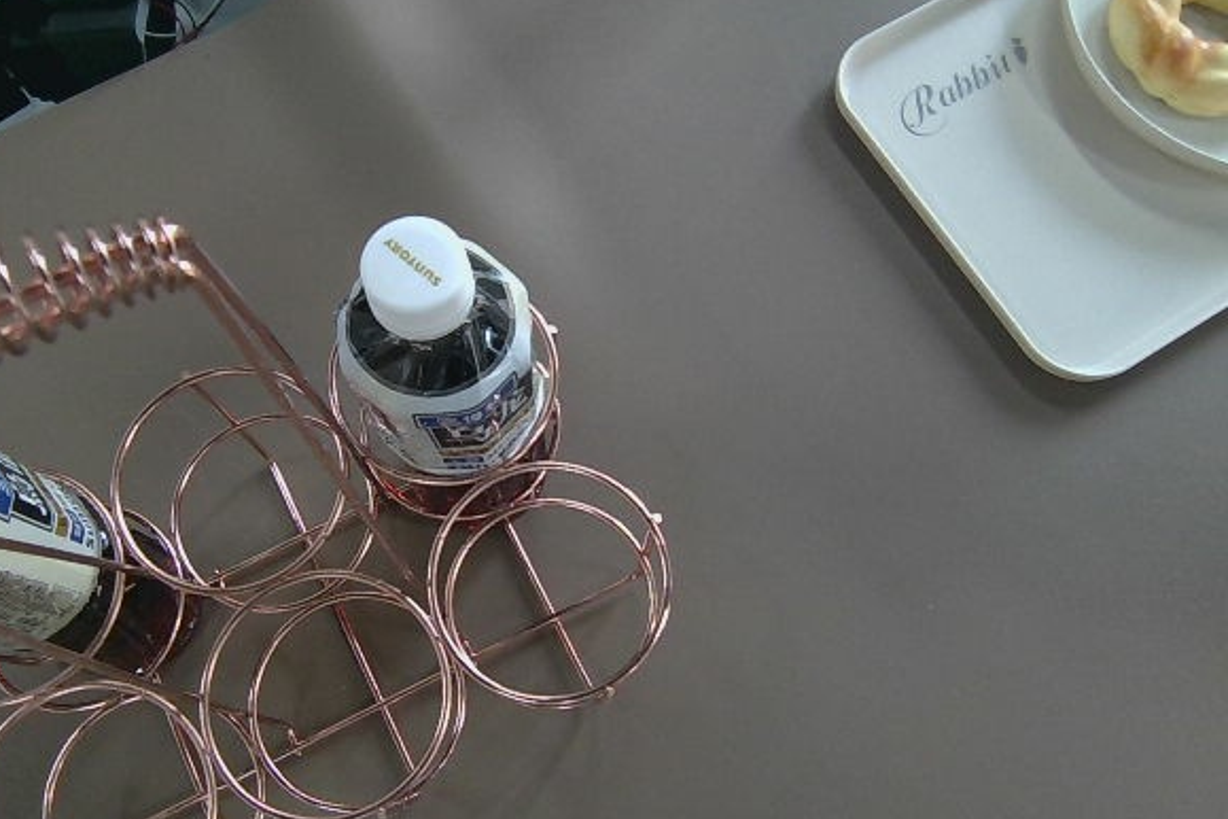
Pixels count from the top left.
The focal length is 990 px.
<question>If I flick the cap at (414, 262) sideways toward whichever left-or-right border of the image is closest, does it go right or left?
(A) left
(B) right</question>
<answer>(A)</answer>
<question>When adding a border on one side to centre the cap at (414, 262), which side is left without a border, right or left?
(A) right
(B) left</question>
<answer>(A)</answer>
